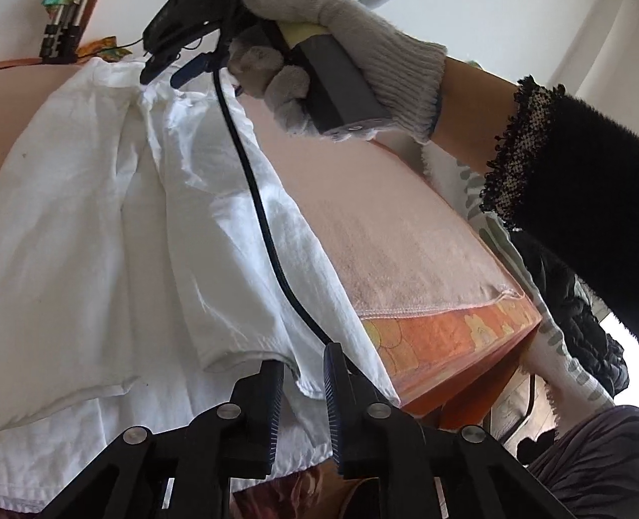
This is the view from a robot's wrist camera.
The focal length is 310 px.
From where the picture was taken, point x=406, y=303 is about 24.7 cm away.
Point x=81, y=308 lies at roughly 10.2 cm from the camera.
The actual distance between point x=146, y=210 and point x=540, y=422 is close to 140.8 cm.
Point x=81, y=308 and point x=200, y=156 are 14.9 cm apart.
The 3D distance between point x=107, y=89 and point x=406, y=303 comes to 37.4 cm.
Point x=86, y=112 has a depth from the camera of 19.7 cm.
By my estimate, point x=146, y=210 is 16.2 cm from the camera.
Looking at point x=200, y=156 and point x=540, y=422, the one further back is point x=540, y=422.
